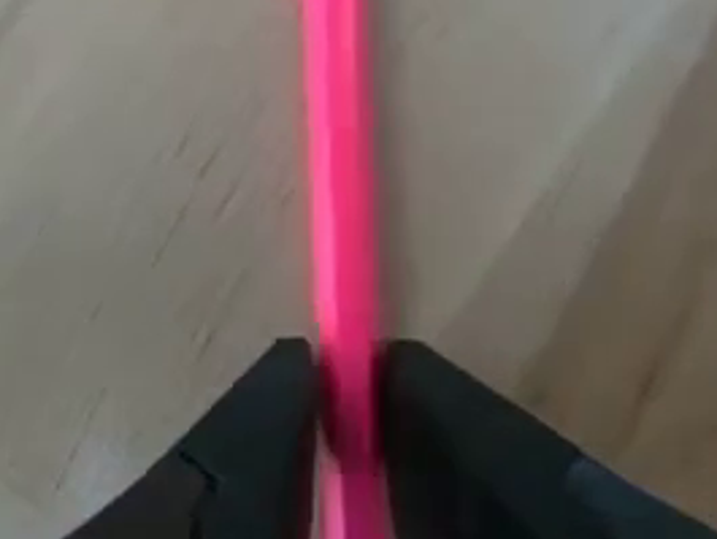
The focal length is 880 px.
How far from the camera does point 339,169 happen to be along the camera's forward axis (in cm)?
9.2

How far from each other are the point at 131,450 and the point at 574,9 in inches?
2.68

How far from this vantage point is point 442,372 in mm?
95

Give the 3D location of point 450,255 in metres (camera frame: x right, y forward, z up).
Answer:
(0.010, 0.095, 0.002)

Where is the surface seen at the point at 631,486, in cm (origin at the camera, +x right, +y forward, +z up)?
(2.1, 7.2, -1.7)

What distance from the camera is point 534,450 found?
7.7 centimetres

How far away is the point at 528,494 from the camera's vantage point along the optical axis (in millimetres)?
70

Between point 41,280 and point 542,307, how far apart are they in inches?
2.16

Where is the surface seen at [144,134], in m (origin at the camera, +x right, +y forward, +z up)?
(-0.024, 0.094, 0.015)

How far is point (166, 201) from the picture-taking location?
9.5 centimetres

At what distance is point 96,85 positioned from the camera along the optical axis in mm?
93

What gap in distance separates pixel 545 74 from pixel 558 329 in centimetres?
2.7

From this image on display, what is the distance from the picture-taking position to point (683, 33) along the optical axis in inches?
3.75

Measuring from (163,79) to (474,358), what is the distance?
45mm

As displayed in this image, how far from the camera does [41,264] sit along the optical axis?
9.5cm

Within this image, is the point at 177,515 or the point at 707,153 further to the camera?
the point at 707,153

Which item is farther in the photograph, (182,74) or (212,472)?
(182,74)

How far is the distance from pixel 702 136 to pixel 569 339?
1.02 inches

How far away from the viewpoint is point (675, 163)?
3.79 inches

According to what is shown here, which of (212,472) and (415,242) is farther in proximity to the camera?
(415,242)

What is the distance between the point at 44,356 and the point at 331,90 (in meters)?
0.043
